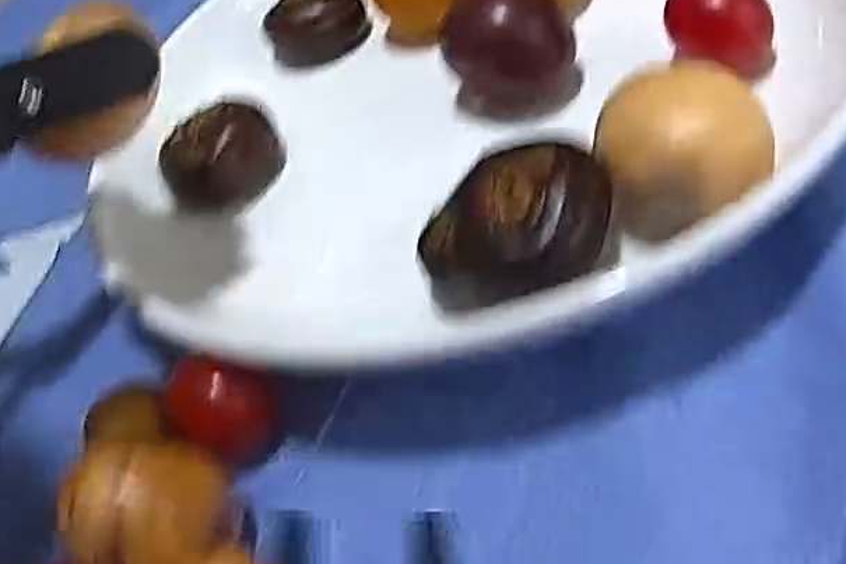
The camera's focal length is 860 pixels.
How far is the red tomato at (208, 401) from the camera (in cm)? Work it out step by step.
Real span ≈ 3.1 cm
Edge pixels: (167, 381), (276, 433)
Apparent span = sqrt((276 - 167)^2 + (433 - 381)^2) = 121 px
Distance from the camera = focal length * real span / apparent span = 860 * 3.1 / 121 = 22.0 cm
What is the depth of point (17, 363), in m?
0.299
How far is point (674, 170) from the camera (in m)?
0.178
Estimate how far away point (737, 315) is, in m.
0.187
